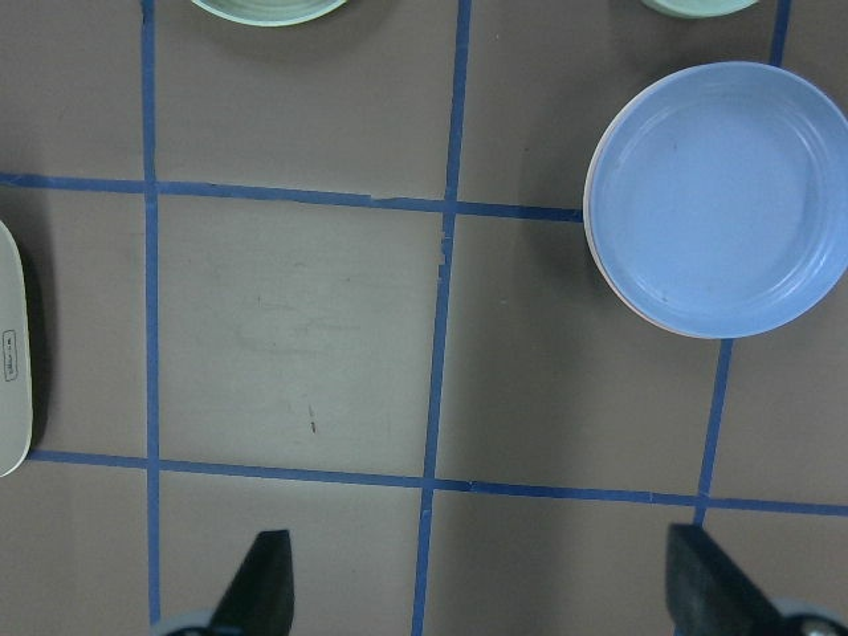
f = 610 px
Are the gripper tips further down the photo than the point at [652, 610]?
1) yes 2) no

2

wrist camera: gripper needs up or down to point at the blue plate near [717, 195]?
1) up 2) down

1

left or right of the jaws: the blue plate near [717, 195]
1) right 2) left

1

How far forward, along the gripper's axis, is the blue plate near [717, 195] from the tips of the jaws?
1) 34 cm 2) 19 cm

1

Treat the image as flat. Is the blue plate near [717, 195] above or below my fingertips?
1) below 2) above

2

